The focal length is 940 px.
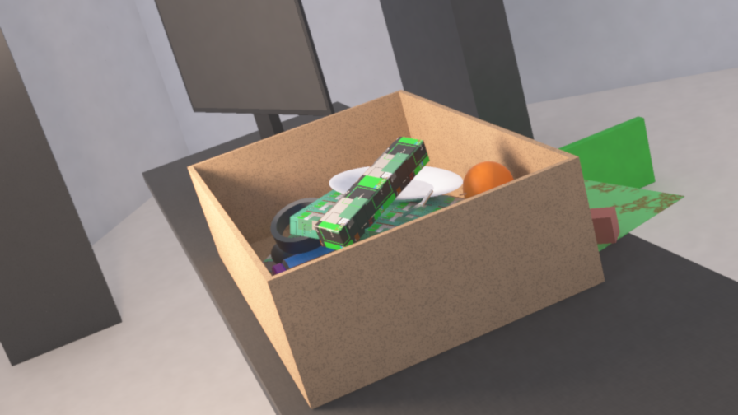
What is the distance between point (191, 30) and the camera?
197.4 cm

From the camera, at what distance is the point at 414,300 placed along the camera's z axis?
1.095m

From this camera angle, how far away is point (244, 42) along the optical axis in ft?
6.064

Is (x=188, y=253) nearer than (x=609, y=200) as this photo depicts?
No

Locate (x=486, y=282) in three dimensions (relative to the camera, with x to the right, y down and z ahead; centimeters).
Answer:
(14.0, 8.9, 112.1)

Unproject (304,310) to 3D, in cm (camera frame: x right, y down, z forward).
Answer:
(-7.3, 11.6, 105.3)

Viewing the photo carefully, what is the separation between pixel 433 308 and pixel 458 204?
0.127 m

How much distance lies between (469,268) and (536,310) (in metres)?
0.113

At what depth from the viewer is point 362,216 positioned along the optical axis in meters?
1.195

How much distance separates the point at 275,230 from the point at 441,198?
0.799 ft

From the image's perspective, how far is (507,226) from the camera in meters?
1.111

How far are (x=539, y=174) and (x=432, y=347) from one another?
24.2 cm

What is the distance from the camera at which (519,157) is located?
126.6cm

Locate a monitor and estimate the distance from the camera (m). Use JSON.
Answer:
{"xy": [247, 58], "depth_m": 1.865}

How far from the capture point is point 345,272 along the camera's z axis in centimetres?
105.7

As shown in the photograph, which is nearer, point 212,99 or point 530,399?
point 530,399

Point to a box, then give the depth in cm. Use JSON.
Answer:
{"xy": [372, 193], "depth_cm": 120.4}

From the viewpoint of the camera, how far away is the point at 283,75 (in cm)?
179.9

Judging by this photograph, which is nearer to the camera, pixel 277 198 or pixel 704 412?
pixel 704 412
